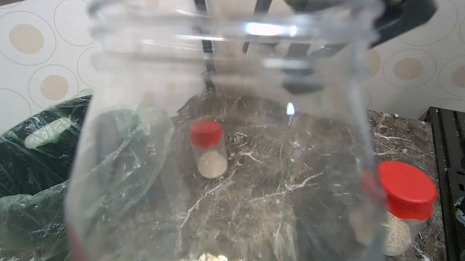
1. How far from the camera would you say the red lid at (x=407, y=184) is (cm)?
28.0
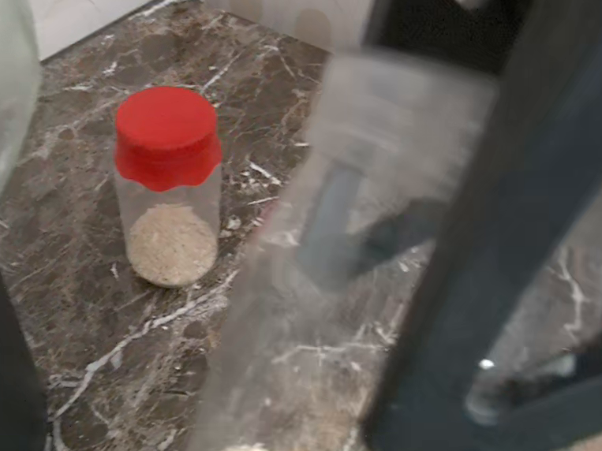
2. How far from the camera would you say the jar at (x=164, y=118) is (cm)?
33.3
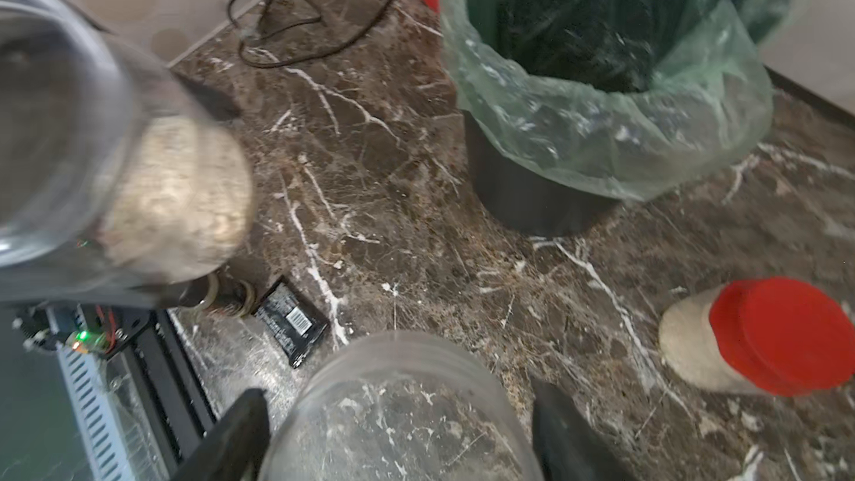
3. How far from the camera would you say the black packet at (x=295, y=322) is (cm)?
42.5
